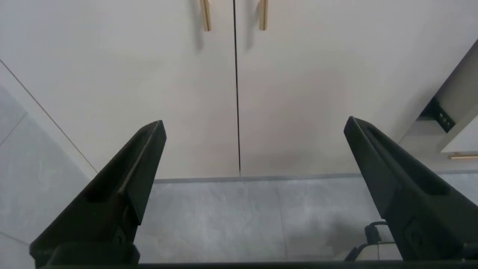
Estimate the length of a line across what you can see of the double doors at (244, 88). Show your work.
Real span ≈ 77.1 cm
Edge pixels: (26, 88), (438, 88)
Apparent span = 438 − 26 = 412 px
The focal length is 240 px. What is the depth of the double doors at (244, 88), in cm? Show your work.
Distance = focal length × real span ÷ apparent span = 240 × 77.1 ÷ 412 = 44.9 cm
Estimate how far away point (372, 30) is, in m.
0.372
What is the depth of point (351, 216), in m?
0.709
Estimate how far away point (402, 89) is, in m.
0.464
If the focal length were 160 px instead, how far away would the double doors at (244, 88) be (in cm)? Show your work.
Distance = focal length × real span ÷ apparent span = 160 × 77.1 ÷ 412 = 29.9 cm
